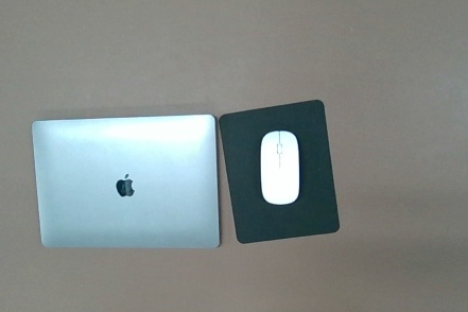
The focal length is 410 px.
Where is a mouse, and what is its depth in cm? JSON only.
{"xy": [278, 167], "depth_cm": 62.2}
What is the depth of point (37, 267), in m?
0.70
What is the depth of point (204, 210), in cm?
65.5
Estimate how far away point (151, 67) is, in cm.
64.9
